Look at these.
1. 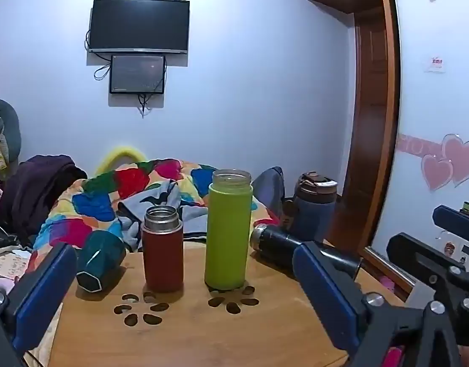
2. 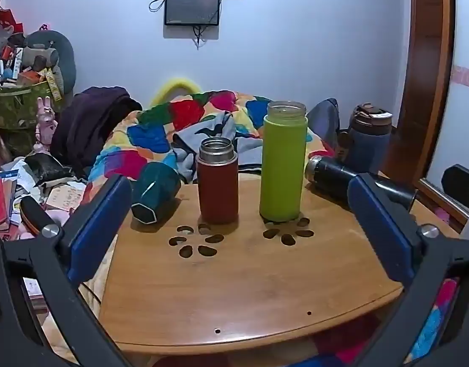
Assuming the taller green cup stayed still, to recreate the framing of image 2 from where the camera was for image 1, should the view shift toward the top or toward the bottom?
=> toward the bottom
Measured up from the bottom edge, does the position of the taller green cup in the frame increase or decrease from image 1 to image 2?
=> increase
